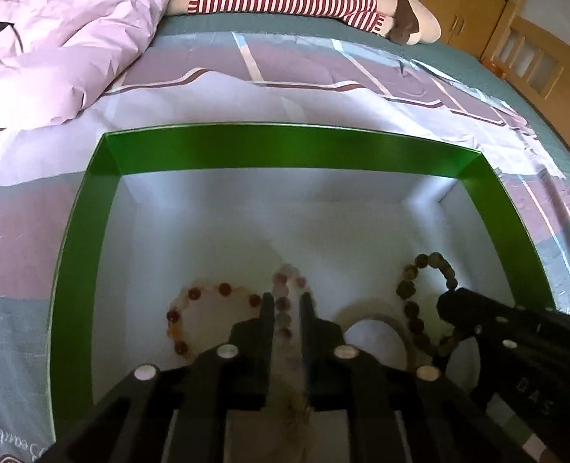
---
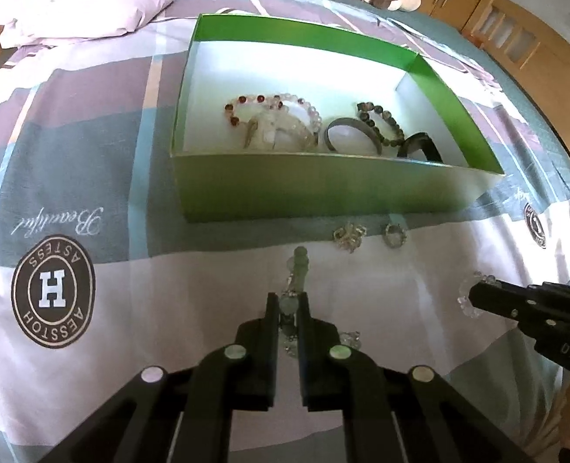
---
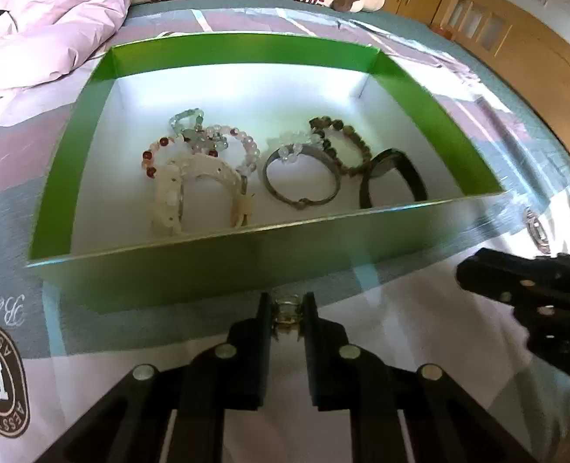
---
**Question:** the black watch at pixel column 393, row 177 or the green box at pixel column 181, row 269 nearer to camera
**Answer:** the green box

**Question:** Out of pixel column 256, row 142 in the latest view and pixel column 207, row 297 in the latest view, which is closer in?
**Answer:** pixel column 207, row 297 in the latest view

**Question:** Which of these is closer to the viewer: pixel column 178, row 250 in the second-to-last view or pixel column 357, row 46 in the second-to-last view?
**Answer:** pixel column 178, row 250 in the second-to-last view

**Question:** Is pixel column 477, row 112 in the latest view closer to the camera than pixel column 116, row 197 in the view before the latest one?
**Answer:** no

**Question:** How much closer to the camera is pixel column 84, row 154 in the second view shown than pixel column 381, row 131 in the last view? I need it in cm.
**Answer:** 7.6 cm

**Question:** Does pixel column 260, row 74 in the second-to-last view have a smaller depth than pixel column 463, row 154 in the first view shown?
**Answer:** no

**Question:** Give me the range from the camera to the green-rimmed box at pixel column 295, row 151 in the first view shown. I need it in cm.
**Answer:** approximately 15.6 cm

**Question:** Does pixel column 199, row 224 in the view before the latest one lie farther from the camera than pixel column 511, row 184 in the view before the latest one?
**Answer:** no

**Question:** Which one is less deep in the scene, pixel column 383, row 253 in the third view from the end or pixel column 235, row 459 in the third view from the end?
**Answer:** pixel column 235, row 459 in the third view from the end

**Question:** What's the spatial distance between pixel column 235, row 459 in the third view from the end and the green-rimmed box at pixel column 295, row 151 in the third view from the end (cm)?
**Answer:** approximately 18.1 cm

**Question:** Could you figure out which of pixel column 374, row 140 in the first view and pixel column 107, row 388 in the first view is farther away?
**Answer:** pixel column 374, row 140 in the first view

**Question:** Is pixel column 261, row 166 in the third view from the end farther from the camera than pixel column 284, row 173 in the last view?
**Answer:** no

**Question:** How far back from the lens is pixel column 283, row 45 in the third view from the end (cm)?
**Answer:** approximately 38.9 cm

